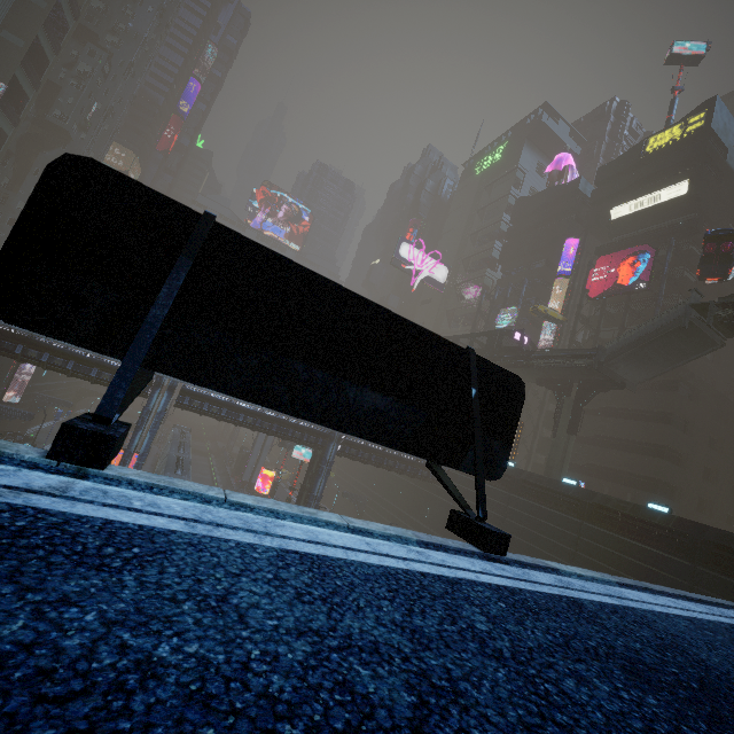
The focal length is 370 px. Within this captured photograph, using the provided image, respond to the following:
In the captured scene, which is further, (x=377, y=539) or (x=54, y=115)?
(x=54, y=115)

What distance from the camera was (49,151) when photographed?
59.2 meters

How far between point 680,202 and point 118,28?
89714mm

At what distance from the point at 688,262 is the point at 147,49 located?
95.7 metres

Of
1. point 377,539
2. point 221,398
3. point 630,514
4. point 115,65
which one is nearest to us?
point 377,539

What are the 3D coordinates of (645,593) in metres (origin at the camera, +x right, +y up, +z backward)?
(4.34, -3.53, -5.73)

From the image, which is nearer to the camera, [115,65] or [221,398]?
[221,398]

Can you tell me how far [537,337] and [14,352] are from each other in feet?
176

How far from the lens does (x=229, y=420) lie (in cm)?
2791

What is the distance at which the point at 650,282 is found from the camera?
35.3 m

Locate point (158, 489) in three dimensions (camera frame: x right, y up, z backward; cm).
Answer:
(-170, -100, -300)

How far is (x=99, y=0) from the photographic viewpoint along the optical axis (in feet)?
200

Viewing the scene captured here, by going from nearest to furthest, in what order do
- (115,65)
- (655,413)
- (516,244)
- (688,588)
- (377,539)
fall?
(377,539) < (688,588) < (655,413) < (516,244) < (115,65)

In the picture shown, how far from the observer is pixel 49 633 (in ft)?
4.05

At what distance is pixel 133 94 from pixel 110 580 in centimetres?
9595

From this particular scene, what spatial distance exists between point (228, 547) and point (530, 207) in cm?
6676

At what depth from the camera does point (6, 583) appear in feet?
4.57

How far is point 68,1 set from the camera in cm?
4856

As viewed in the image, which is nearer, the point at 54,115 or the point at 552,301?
the point at 552,301

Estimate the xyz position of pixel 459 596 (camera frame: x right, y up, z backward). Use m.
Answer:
(0.71, -1.77, -2.83)

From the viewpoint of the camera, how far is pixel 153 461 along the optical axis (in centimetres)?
4894

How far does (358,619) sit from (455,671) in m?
0.53

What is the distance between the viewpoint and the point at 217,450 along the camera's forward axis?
74.1 m
